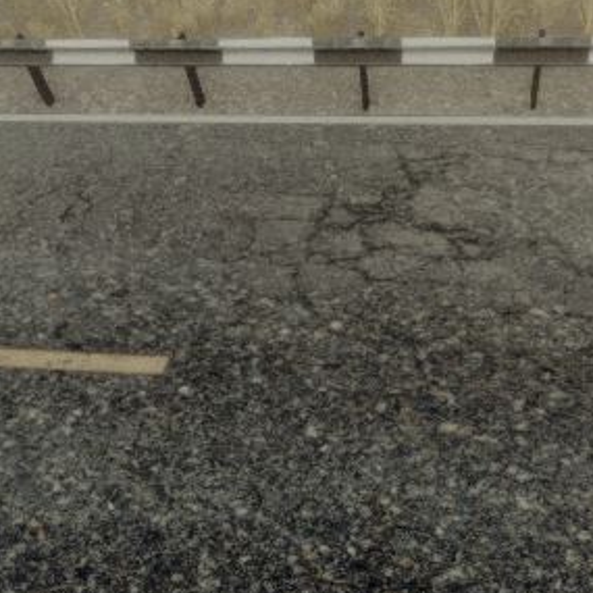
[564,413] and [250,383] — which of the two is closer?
[564,413]

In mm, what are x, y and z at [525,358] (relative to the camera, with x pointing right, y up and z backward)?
(1832, -504, -5076)

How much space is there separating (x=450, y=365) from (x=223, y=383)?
71.6 inches

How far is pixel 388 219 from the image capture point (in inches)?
254

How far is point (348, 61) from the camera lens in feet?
24.6

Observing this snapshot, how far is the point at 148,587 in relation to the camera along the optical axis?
14.5ft

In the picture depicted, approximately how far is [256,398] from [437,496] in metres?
1.62

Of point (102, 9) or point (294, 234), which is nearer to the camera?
point (294, 234)

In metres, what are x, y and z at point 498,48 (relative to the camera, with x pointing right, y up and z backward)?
(2.15, 2.56, -7.02)

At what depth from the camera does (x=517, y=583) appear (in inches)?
156

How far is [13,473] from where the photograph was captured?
5188 millimetres

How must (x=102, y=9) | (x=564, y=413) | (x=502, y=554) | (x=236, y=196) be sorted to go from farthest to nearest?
(x=102, y=9) → (x=236, y=196) → (x=564, y=413) → (x=502, y=554)

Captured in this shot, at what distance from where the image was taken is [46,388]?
5.68m

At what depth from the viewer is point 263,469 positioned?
4834 millimetres

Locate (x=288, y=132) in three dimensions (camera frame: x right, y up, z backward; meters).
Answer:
(-0.04, 1.81, -7.79)

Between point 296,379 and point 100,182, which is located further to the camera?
point 100,182

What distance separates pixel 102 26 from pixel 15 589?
8.37 metres

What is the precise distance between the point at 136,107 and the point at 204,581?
627 centimetres

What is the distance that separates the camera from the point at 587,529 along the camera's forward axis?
4.10 m

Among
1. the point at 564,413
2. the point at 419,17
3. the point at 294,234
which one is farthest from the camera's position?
the point at 419,17

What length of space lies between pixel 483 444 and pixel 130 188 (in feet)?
15.3

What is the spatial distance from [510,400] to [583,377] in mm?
610

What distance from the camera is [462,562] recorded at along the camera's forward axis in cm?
412
